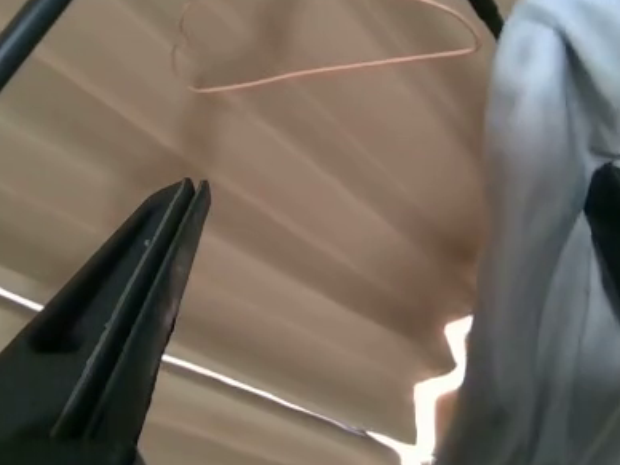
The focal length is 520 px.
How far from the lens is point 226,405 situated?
2.786ft

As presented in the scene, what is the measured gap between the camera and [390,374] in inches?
40.94

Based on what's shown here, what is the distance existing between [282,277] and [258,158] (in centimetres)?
19.4

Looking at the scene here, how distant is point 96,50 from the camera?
59.0 cm

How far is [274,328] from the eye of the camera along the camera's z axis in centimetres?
84.6

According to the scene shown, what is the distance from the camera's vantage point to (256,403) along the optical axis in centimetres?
87.7

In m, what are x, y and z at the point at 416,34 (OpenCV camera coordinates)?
(0.175, -0.328, 0.836)

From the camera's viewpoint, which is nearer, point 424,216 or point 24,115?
point 24,115

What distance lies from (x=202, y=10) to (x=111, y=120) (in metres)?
0.177

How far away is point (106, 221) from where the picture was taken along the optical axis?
2.151 feet

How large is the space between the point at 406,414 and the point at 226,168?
0.691 metres

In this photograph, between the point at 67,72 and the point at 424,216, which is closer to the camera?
the point at 67,72

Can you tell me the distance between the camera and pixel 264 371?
0.863 metres

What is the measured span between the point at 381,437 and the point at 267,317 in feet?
1.443

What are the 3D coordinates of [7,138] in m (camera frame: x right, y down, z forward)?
(-0.322, -0.101, 0.577)

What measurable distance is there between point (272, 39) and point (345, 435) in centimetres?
74.7

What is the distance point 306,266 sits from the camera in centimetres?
84.6

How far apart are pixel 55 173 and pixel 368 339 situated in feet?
1.976

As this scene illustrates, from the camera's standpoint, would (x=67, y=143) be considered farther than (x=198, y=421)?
No

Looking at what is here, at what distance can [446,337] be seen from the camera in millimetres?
1120

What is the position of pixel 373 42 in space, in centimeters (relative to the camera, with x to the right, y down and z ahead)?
(9.8, -29.8, 79.7)
